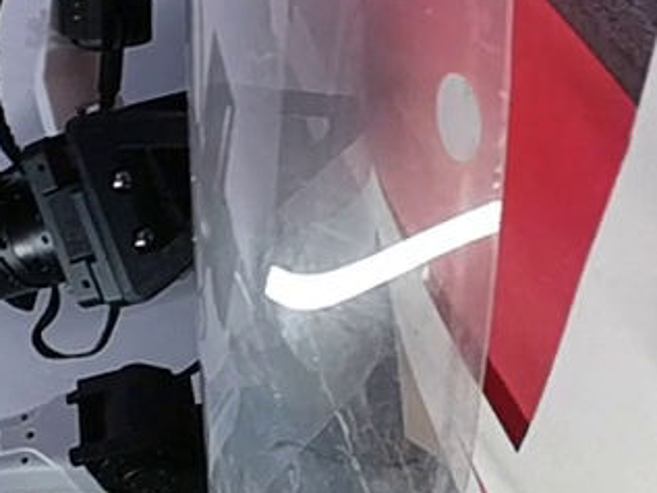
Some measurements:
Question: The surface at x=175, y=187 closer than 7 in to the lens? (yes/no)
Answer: No.

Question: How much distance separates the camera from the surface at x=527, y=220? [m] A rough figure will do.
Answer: Depth: 0.17 m.

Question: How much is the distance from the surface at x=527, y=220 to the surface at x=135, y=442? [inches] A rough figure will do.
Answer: Best guess: 13 in.

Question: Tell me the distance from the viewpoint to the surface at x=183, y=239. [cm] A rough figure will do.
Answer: Its depth is about 24 cm.

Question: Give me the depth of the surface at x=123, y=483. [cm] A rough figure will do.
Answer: Depth: 44 cm.

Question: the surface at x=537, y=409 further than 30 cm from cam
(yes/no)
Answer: No.

